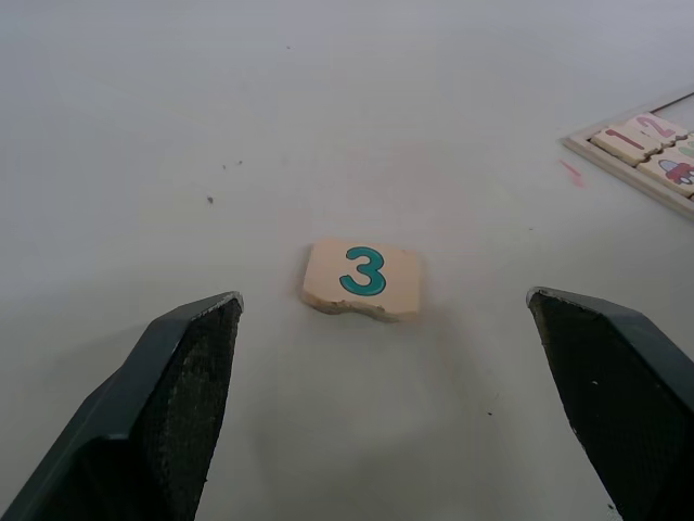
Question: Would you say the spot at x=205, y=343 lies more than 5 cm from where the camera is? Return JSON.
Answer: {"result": true}

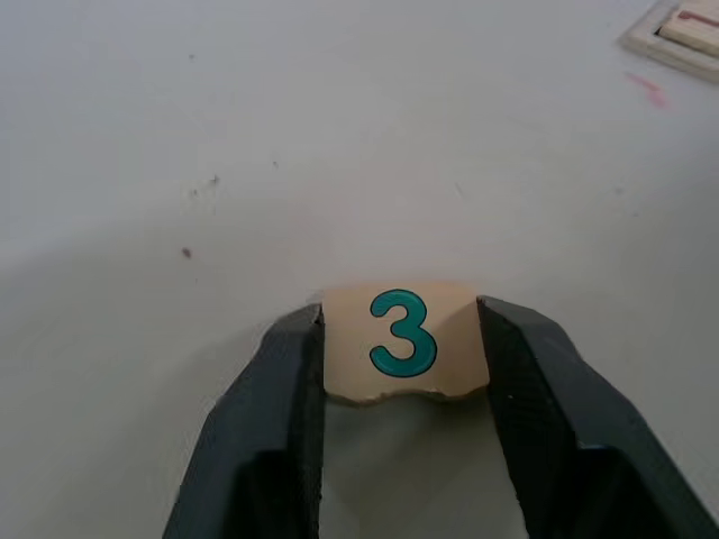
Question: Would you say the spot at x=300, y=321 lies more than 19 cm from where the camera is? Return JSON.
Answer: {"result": false}

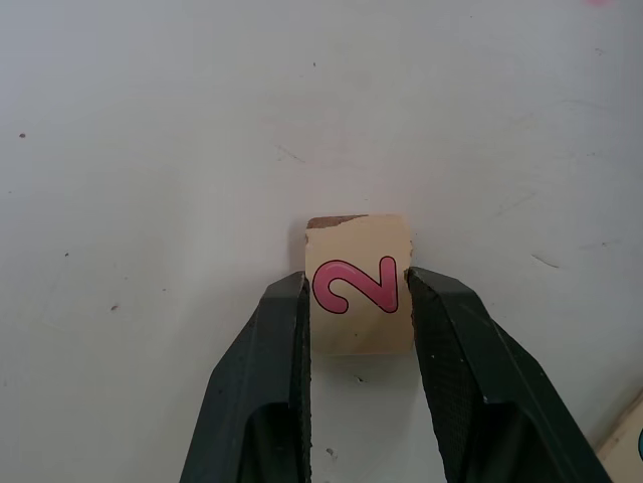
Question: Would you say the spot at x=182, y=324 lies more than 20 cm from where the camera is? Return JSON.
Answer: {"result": false}

